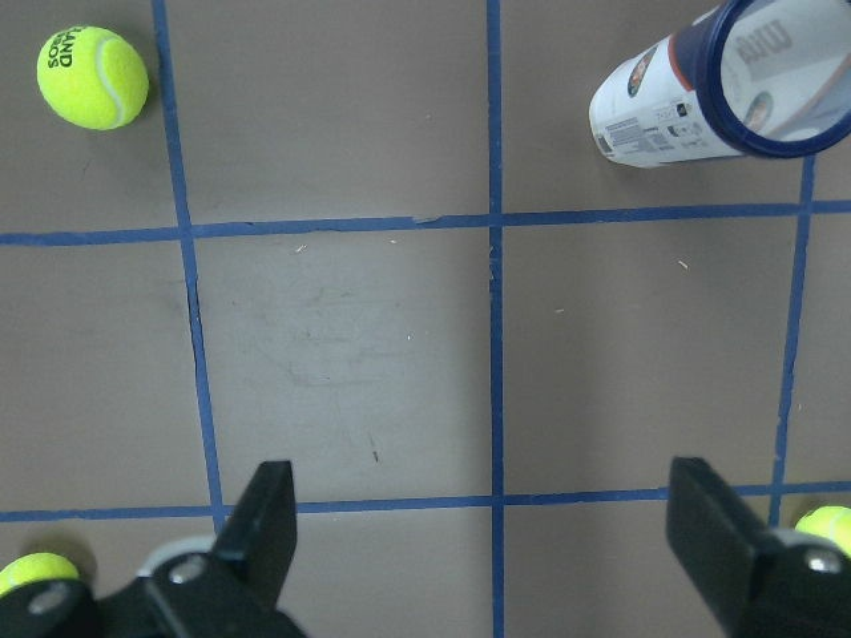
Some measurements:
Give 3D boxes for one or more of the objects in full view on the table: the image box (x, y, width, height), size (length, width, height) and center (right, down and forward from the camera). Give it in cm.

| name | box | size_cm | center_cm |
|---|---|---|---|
| yellow tennis ball | [37, 25, 112, 105] | [6.2, 5.7, 6.4] | [-21.9, -16.2, 42.6] |

